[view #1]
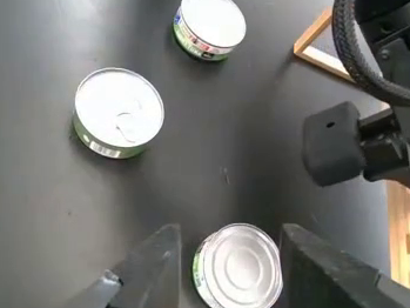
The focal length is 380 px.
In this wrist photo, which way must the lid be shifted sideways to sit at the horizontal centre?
right
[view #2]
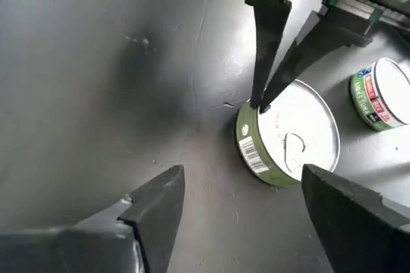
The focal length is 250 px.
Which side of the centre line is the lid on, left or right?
right
